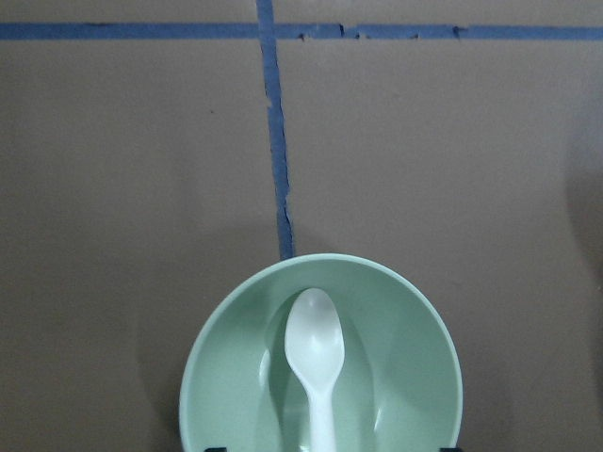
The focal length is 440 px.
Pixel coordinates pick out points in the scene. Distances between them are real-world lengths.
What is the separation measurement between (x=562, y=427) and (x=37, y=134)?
0.369 metres

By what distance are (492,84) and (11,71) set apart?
0.296 m

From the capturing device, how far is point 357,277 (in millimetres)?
226

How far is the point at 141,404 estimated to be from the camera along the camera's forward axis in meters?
0.241

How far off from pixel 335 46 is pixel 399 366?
7.82 inches

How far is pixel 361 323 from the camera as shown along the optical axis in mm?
250

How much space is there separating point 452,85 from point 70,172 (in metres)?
0.243

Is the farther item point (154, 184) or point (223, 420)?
point (154, 184)

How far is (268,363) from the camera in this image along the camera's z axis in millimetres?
248

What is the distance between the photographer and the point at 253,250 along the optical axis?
0.849 ft

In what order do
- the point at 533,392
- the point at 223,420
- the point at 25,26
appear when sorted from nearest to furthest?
the point at 223,420 → the point at 25,26 → the point at 533,392

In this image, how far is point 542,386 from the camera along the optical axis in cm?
28.5

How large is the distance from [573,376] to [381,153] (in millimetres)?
196

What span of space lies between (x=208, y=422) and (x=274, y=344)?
0.054m

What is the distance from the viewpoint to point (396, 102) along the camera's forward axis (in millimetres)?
283

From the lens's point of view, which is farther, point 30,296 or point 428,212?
point 428,212

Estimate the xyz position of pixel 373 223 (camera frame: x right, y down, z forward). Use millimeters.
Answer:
(45, -3, 274)

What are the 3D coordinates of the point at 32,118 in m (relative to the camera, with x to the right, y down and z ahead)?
(-0.149, -0.061, 0.242)

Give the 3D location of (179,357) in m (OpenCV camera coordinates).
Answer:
(-0.069, 0.072, 0.246)

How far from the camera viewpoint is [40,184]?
241mm

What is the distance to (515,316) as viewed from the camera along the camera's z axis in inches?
11.27

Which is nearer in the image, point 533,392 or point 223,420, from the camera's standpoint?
point 223,420

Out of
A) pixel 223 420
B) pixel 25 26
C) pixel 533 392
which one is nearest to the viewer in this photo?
pixel 223 420
